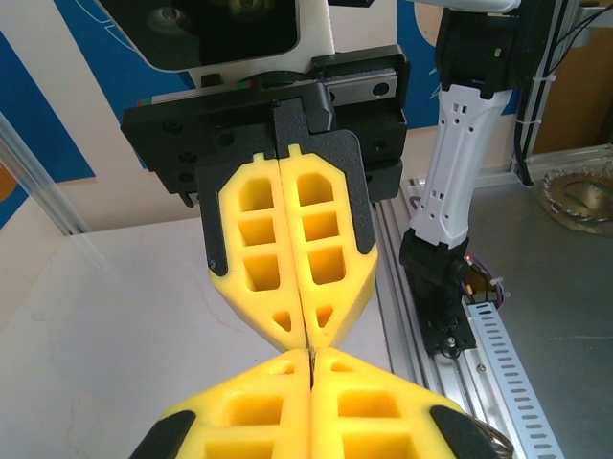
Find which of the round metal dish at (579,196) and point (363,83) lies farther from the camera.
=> round metal dish at (579,196)
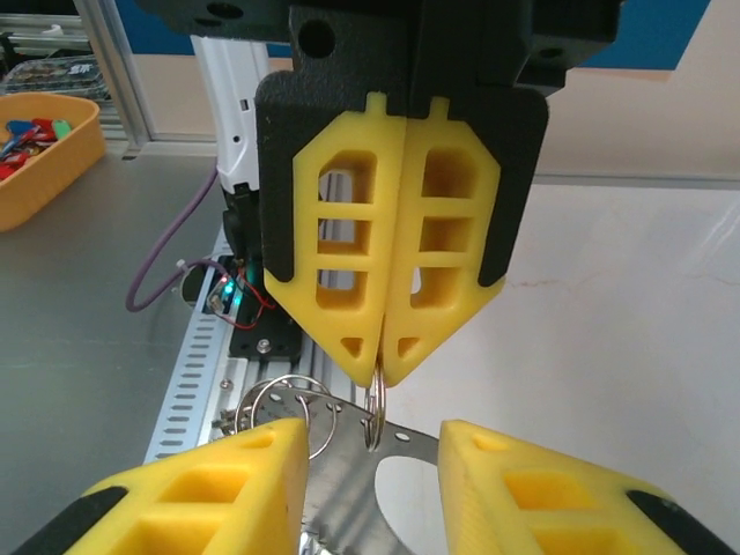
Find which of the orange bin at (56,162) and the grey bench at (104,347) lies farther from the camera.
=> orange bin
